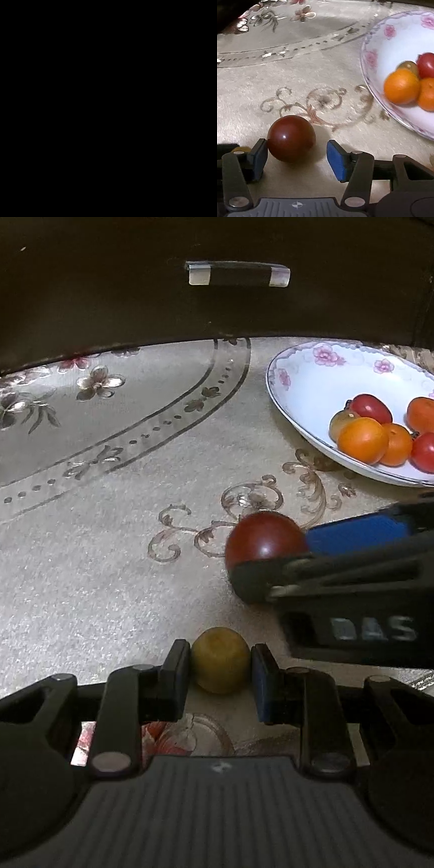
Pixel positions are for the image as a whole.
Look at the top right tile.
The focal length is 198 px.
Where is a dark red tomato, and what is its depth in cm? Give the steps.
Location: (291, 138)
Edges: (276, 157), (305, 119)
Apparent size = √((305 − 276)² + (157 − 119)²) = 48 px
Real size ≈ 3.4 cm
Distance from the camera = focal length × real size / apparent size = 198 × 3.4 / 48 = 14.0 cm
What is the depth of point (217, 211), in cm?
4.9
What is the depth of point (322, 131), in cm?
18.3
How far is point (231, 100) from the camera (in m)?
0.23
